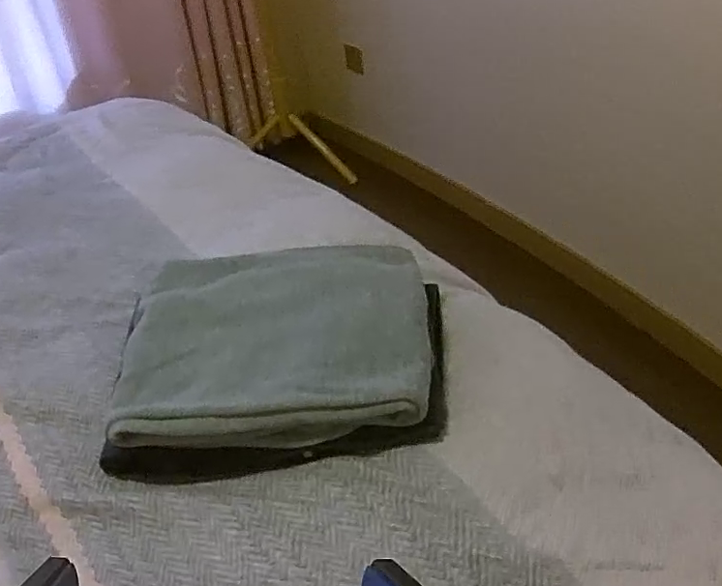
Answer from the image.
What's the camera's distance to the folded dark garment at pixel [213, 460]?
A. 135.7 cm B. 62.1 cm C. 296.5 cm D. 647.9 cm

B

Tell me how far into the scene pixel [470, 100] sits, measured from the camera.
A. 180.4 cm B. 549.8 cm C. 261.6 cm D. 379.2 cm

A

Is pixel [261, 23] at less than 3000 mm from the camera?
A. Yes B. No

A

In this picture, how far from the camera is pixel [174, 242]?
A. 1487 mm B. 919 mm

B

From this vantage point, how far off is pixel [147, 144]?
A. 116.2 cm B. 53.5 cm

A

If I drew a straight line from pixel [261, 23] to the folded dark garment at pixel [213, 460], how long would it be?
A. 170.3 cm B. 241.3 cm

A

